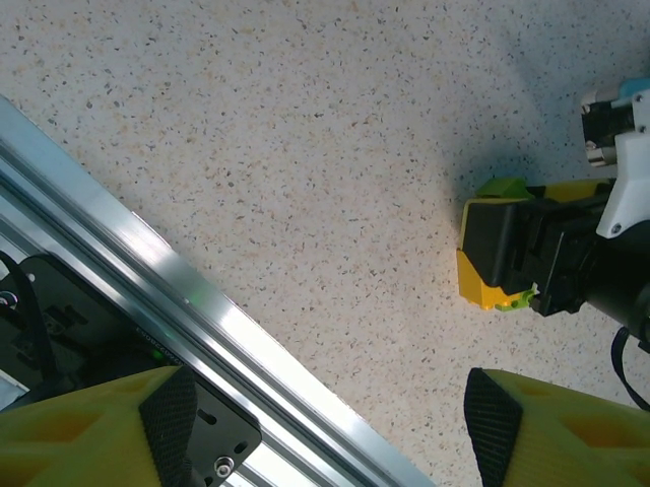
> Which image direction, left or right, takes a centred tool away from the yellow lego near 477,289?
Left.
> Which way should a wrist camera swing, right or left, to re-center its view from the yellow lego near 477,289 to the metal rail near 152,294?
Left.
